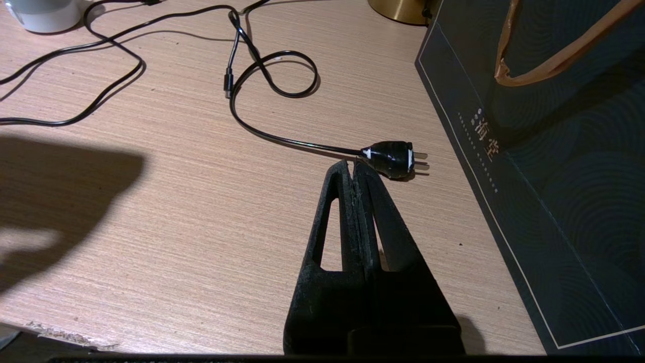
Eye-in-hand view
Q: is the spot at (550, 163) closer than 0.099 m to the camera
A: no
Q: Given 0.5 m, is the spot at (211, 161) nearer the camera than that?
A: yes
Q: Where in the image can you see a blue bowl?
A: no blue bowl in view
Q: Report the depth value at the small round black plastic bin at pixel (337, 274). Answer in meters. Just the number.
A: not found
